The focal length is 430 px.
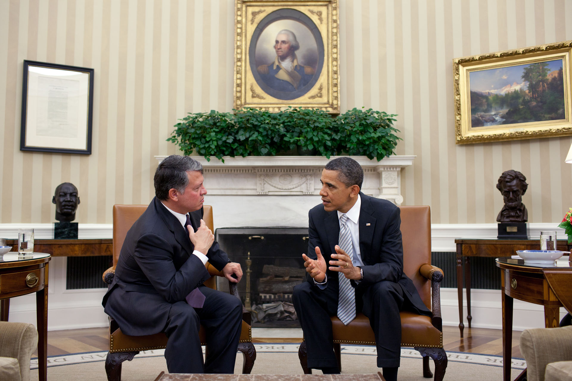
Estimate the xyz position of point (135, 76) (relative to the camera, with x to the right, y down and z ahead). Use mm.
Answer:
(-1622, -1225, 4637)

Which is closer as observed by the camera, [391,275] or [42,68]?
[391,275]

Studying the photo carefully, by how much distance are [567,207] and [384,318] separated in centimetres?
304

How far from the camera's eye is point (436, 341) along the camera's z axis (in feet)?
7.19

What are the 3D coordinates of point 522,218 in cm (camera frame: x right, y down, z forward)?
(213, 26, 389)

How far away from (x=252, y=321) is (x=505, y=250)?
235 centimetres

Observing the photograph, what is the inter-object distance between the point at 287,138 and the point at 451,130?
1788 millimetres

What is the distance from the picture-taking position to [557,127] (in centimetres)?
417

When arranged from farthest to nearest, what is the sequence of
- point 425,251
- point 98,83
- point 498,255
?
point 98,83 → point 498,255 → point 425,251

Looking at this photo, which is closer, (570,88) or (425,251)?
(425,251)

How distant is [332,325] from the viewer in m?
2.29

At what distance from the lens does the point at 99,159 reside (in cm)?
454

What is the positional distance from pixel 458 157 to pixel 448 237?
84 cm

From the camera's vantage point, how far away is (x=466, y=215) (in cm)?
444

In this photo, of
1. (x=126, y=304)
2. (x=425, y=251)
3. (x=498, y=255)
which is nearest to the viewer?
(x=126, y=304)

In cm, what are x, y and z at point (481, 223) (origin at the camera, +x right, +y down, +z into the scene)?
(199, 34, 438)

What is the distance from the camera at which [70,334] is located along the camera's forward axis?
157 inches

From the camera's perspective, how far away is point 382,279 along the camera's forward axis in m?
2.27

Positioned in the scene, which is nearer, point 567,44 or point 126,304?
point 126,304

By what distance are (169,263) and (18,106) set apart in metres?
3.37

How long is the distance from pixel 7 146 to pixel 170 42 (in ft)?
6.43

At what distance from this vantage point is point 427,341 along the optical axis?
219 centimetres

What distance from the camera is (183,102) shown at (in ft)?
15.3
